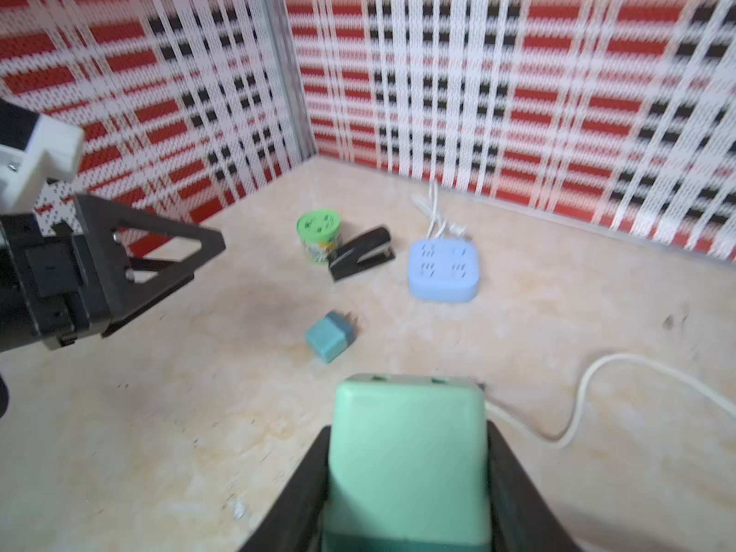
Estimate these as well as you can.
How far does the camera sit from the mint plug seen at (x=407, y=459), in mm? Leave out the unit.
75
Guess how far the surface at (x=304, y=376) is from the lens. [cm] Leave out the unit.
36.5
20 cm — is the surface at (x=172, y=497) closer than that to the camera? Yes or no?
no
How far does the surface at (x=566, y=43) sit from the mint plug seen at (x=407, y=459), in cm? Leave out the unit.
56.8
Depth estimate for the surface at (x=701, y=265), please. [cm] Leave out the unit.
40.3
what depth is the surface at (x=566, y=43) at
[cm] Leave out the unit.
41.4
